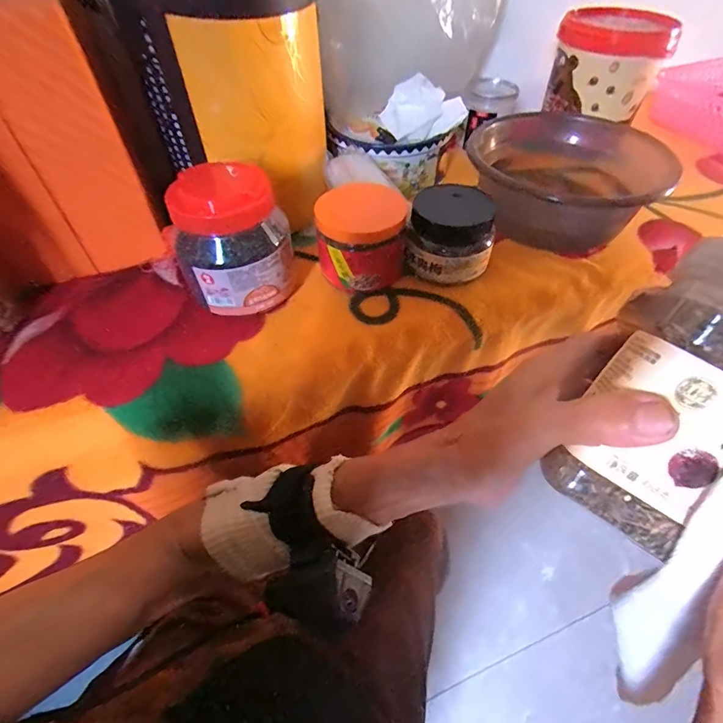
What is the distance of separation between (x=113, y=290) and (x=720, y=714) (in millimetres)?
569

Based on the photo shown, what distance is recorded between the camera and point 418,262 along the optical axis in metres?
0.459

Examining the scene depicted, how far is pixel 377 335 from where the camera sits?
17.12 inches

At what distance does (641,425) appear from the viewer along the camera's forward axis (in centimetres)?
15.7

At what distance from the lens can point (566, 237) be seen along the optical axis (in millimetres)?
480

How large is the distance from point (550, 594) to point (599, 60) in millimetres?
1066

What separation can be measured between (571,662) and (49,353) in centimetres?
109.6

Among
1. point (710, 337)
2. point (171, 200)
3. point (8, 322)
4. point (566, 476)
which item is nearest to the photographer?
point (710, 337)

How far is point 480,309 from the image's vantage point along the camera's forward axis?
0.474 m

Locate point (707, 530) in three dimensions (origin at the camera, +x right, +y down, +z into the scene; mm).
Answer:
(138, 68, 163)

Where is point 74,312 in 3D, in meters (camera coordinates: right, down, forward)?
(-0.320, -0.054, 0.453)

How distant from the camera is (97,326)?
0.456 meters

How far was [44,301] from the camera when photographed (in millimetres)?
447

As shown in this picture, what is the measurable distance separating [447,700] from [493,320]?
0.894 m

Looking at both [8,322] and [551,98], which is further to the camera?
[551,98]

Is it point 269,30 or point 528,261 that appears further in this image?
point 528,261

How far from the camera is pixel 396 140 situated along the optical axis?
1.847 feet

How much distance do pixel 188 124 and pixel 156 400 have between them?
31.3 cm

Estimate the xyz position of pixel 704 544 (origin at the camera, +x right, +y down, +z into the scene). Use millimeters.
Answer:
(138, 74, 163)

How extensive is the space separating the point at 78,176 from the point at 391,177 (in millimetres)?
387

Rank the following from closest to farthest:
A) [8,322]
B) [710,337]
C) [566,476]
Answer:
1. [710,337]
2. [566,476]
3. [8,322]

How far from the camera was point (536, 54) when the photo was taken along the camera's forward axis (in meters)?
0.796

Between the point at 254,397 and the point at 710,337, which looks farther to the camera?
the point at 254,397
